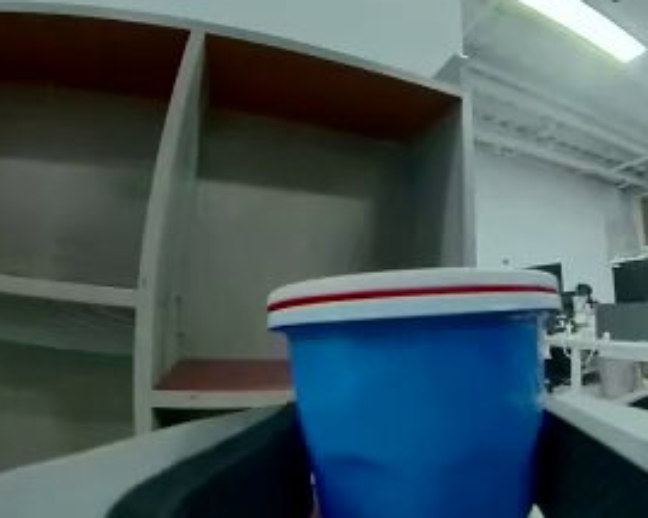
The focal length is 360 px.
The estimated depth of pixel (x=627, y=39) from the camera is 1.333 m.
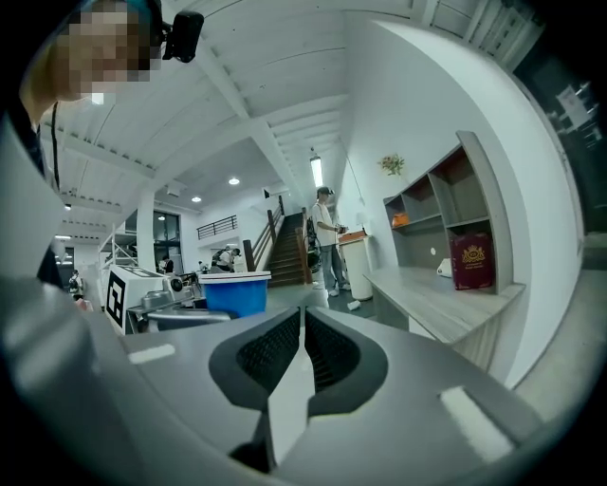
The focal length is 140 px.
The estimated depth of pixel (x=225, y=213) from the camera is 4.276 m.
